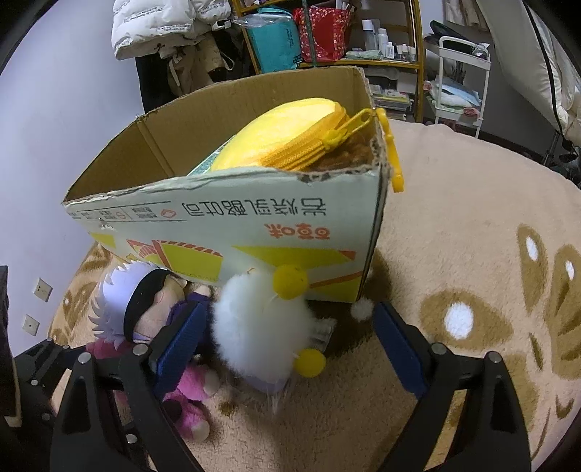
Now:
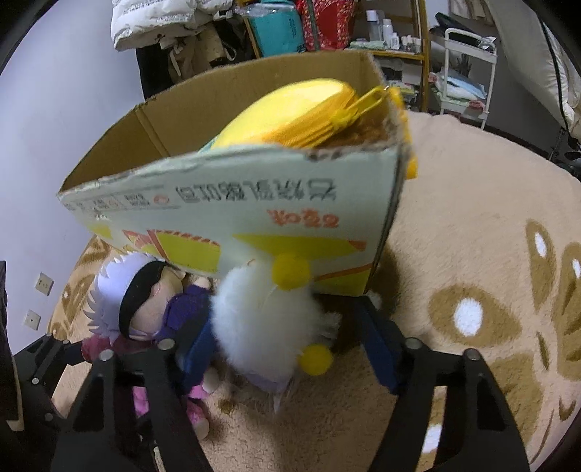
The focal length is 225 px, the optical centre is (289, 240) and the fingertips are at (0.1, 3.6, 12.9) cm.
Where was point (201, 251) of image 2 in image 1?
[203, 261]
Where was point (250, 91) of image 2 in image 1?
[249, 106]
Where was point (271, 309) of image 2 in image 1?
[270, 316]
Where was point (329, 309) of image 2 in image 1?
[324, 314]
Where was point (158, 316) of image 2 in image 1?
[161, 322]
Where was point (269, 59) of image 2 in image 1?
[267, 75]
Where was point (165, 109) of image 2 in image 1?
[166, 122]
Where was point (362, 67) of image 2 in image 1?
[355, 84]
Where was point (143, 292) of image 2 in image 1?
[147, 299]
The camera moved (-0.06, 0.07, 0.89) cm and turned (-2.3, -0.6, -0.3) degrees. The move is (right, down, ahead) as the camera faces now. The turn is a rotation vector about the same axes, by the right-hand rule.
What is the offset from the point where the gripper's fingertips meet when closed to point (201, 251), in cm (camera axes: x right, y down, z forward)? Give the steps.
In image 1: (203, 261)
Lens distortion: small
Corrected for the turn = (203, 261) rotated by (2.3, 0.6, 0.3) degrees = (206, 251)
Shift in x = 206 - 201 = 5 px, too small to triangulate
Estimated depth ≈ 12.1 cm
Right of the camera ≈ -5.0 cm
Down from the camera ≈ 0.6 cm
From the fingertips = (right, down, depth) - fingertips = (-5.0, 0.6, 12.1) - (0.1, 3.6, 12.9) = (-5.1, -3.0, -0.8) cm
Would the fingertips close on that exact spot? no
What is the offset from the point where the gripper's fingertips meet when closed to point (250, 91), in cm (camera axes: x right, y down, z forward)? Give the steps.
In image 1: (249, 106)
Lens distortion: too large to triangulate
Estimated depth ≈ 16.4 cm
Right of the camera ≈ -3.4 cm
Down from the camera ≈ -13.2 cm
From the fingertips = (right, down, depth) - fingertips = (-3.4, -13.2, 16.4) - (0.1, 3.6, 12.9) = (-3.5, -16.8, 3.5) cm
Would the fingertips close on that exact spot? no
